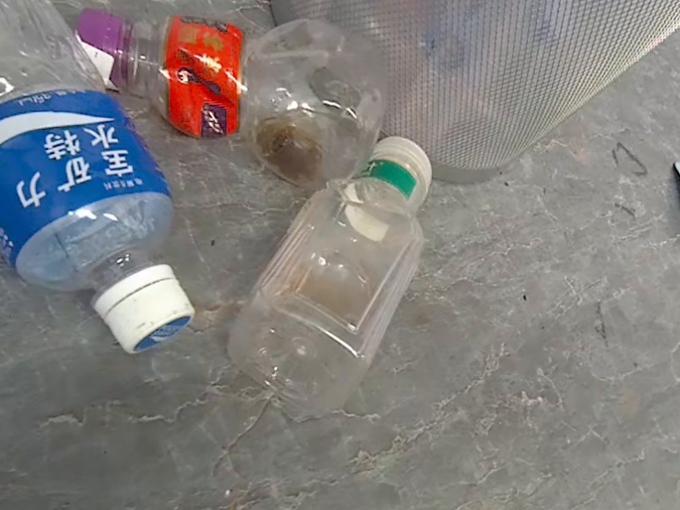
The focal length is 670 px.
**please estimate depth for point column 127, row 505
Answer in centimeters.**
Depth: 28.3 centimeters.

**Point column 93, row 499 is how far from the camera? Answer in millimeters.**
Its depth is about 279 millimeters.

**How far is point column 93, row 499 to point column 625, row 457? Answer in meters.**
Best guess: 0.328 meters.

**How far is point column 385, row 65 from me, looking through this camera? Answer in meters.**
I'd estimate 0.396 meters.

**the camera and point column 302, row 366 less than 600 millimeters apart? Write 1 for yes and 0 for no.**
1

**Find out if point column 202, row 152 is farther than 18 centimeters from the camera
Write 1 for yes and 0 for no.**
1

